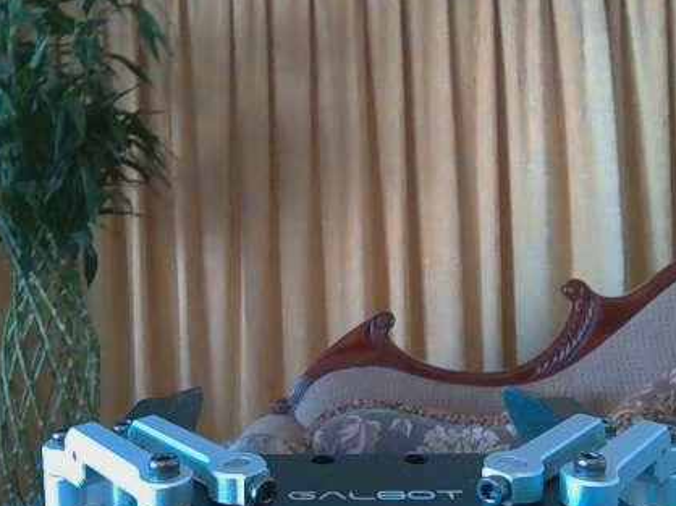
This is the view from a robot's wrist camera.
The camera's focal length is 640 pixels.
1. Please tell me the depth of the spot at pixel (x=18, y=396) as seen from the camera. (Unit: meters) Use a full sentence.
The spot at pixel (x=18, y=396) is at a depth of 1.88 metres.
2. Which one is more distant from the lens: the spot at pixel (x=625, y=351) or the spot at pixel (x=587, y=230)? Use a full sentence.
From the camera's viewpoint, the farther of the spot at pixel (x=625, y=351) and the spot at pixel (x=587, y=230) is the spot at pixel (x=587, y=230).
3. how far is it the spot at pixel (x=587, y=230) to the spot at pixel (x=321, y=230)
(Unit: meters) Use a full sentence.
The spot at pixel (x=587, y=230) and the spot at pixel (x=321, y=230) sit about 0.99 metres from each other.
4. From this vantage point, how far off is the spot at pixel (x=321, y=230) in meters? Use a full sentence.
The distance between the lens and the spot at pixel (x=321, y=230) is 2.50 metres.
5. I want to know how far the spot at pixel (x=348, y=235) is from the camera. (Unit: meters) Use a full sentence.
The camera is separated from the spot at pixel (x=348, y=235) by 2.47 metres.
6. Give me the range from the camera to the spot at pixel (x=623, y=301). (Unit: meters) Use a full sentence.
The picture puts the spot at pixel (x=623, y=301) at a depth of 1.84 metres.
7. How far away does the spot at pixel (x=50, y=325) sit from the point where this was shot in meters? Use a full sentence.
The distance between the lens and the spot at pixel (x=50, y=325) is 1.88 metres.
